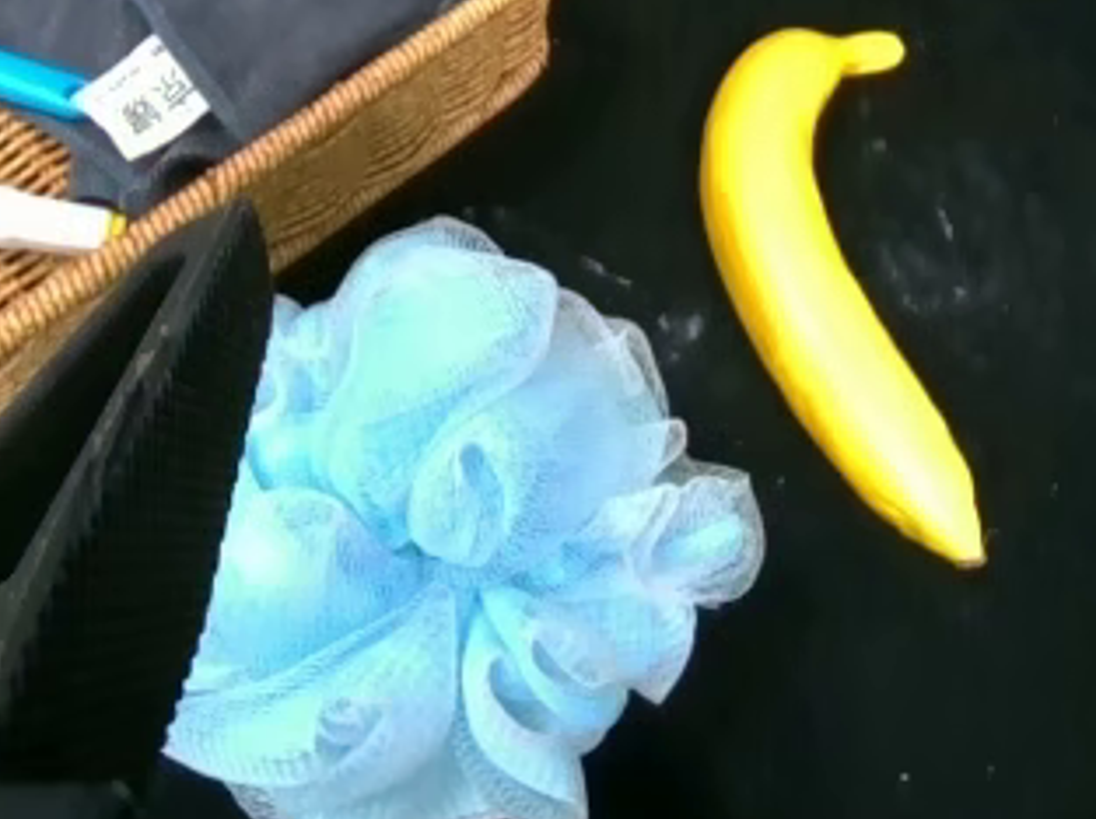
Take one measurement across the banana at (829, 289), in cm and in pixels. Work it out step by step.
Actual size ≈ 15.3 cm
Edge pixels: (787, 34), (863, 494)
Apparent size = √((863 − 787)² + (494 − 34)²) = 466 px
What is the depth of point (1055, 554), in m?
0.34
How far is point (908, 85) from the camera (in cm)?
41.3
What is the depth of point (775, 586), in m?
0.33
